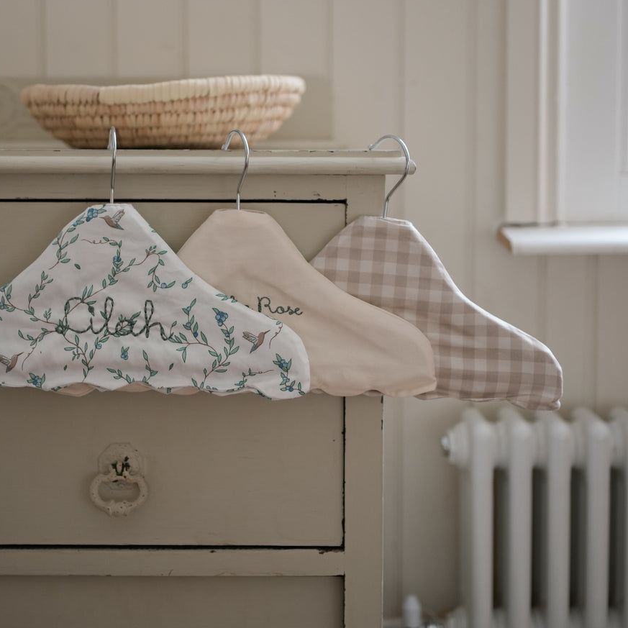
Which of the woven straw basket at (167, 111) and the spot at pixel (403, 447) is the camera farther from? the spot at pixel (403, 447)
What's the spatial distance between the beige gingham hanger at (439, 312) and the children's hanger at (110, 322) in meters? around 0.259 meters
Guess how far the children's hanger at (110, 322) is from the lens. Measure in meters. around 0.823 meters
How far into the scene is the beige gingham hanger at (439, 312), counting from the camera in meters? around 0.835 meters
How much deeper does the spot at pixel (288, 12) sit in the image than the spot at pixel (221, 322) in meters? around 0.397 meters
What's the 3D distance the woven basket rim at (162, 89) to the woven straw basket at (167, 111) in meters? around 0.020 meters
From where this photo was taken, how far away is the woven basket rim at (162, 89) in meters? around 0.898 meters
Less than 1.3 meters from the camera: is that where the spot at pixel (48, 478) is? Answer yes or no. yes
